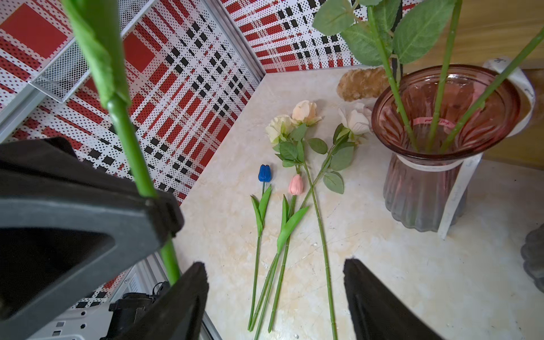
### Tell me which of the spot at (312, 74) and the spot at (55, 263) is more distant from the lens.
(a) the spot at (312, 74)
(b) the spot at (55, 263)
a

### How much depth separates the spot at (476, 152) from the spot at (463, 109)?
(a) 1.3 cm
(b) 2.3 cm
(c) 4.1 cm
c

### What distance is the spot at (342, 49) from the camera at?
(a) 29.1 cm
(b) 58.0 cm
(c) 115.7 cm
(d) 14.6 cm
b

